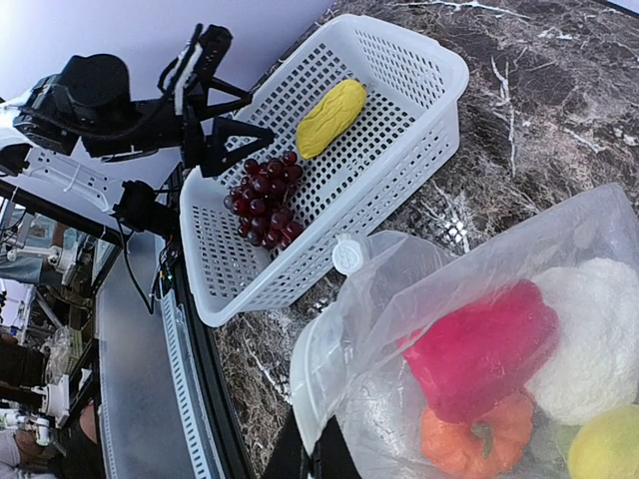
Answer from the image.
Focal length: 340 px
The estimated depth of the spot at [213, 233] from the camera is 0.434 m.
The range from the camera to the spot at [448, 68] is 0.243 m.
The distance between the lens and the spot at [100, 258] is 1.033 m.
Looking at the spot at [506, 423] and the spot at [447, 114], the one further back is the spot at [447, 114].
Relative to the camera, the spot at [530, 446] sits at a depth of 0.169 m.
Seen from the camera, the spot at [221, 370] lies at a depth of 0.439 m.
